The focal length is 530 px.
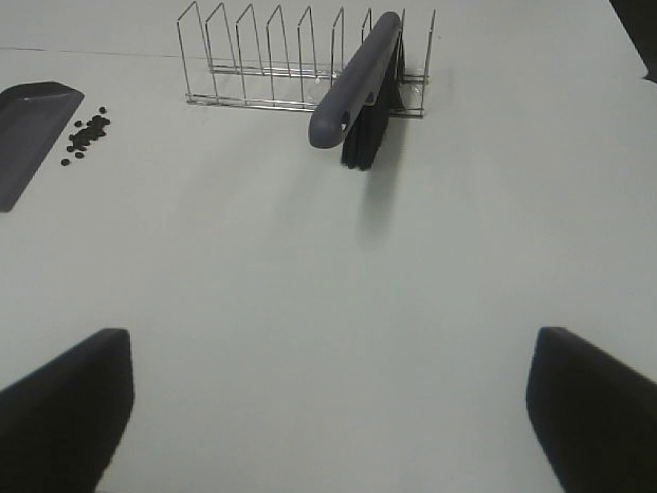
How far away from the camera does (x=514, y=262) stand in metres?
0.485

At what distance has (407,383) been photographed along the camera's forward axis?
0.407m

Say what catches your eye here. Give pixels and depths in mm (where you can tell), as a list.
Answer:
- wire rack [278, 56]
- dustpan [24, 140]: 630 mm
- coffee beans [86, 135]: 633 mm
- brush [358, 80]: 465 mm

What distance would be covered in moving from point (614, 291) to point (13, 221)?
0.571 m

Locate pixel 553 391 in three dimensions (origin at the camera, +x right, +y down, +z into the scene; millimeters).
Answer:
(46, 30, 111)

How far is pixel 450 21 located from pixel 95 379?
844 mm

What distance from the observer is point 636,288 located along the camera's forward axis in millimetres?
463

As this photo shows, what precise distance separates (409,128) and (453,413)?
1.168ft

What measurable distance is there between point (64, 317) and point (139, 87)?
1.226 ft

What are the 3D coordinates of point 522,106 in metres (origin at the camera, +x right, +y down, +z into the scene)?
(0.241, -0.175, 0.657)

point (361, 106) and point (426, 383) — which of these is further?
point (361, 106)

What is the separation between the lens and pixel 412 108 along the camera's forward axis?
2.165ft

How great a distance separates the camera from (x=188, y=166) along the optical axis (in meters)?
0.591

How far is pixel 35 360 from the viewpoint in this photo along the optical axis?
0.429 metres

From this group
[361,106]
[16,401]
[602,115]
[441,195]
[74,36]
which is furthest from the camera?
[74,36]

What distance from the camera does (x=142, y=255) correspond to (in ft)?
1.647

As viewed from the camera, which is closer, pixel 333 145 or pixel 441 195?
pixel 333 145

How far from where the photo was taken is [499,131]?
622mm
